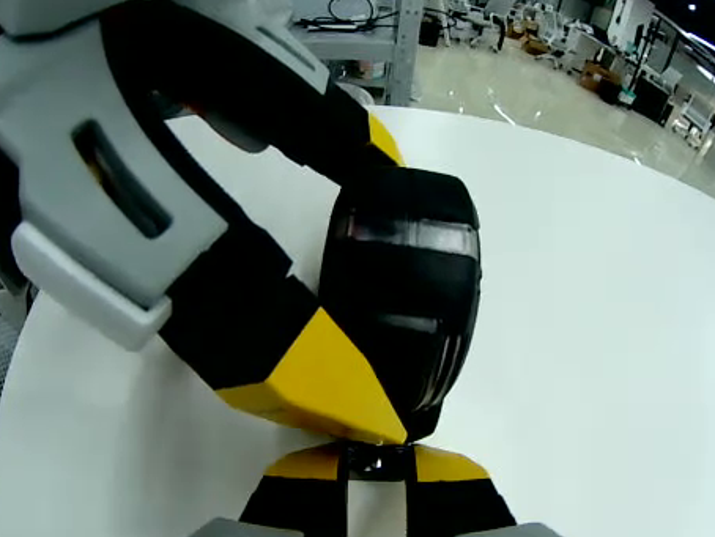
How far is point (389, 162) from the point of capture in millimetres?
129

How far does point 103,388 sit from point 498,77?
3312 mm

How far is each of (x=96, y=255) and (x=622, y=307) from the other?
25.3cm

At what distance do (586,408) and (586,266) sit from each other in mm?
106

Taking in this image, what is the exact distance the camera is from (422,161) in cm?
26.1

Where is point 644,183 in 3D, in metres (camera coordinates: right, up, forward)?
(0.352, 0.114, 0.291)

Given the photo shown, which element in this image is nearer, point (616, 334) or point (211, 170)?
point (616, 334)

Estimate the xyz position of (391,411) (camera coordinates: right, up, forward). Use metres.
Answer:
(0.008, -0.035, 0.077)

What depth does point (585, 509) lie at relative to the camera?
0.096 metres

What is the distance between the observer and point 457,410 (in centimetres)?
13.4

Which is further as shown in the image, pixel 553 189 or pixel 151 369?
pixel 553 189

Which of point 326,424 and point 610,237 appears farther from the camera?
point 610,237

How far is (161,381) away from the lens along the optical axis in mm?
138

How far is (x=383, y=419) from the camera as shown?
7.4 centimetres

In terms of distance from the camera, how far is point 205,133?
0.300 m

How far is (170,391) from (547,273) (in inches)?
8.81

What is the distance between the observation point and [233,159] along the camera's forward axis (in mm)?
261

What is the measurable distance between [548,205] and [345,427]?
24.4cm

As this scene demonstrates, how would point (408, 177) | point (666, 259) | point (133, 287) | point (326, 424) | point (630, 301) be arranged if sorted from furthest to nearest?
point (666, 259) → point (630, 301) → point (408, 177) → point (326, 424) → point (133, 287)

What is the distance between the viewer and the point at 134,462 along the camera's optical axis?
0.110m

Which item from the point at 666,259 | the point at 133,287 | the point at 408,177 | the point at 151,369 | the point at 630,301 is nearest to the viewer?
the point at 133,287

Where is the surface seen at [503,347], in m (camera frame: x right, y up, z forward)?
(0.073, -0.040, 0.154)

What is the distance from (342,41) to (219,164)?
1.928 ft
